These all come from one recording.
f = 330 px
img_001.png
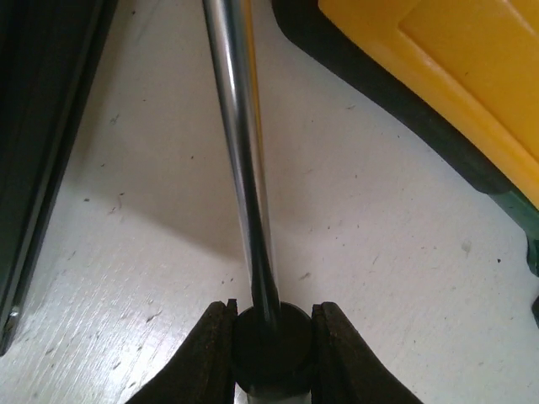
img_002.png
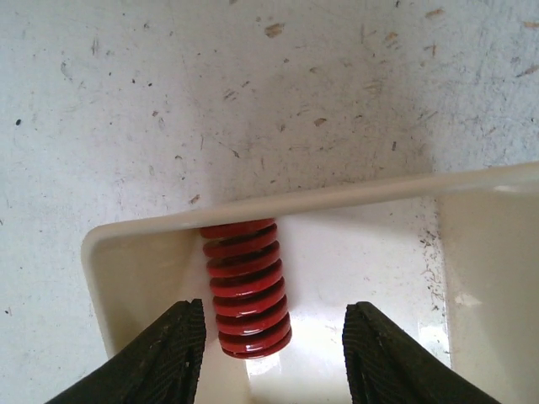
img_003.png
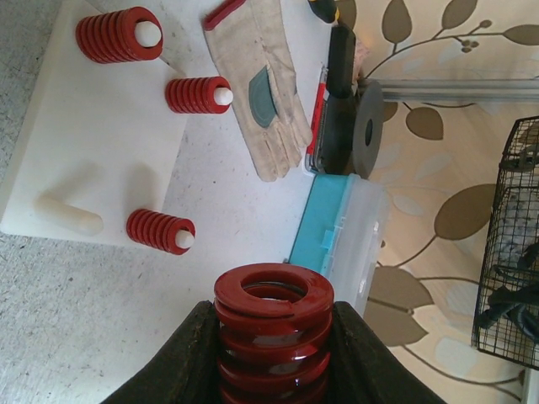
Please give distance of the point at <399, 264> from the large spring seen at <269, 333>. 67.3 cm
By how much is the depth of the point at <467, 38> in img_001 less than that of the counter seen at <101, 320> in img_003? 20.9 cm
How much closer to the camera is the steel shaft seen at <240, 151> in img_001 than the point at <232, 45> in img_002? 7.2 cm
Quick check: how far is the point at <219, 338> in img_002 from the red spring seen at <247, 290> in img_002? 2.7 cm
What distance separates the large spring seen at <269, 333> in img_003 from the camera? 7.5 cm
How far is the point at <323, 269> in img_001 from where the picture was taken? 12.9 cm
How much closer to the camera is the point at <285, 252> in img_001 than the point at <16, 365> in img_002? 6.6 cm
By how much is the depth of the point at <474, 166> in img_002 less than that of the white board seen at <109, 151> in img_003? 12.4 cm
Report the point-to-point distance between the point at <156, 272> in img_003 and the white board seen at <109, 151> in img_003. 13.8 cm
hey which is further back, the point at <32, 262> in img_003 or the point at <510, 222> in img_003 The point at <510, 222> in img_003
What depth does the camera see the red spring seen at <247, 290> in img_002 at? 12.0 cm
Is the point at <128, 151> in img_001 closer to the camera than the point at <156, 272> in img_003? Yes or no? Yes
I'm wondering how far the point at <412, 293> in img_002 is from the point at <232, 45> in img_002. 12.7 cm
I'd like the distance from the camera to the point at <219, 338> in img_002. 13.0 cm
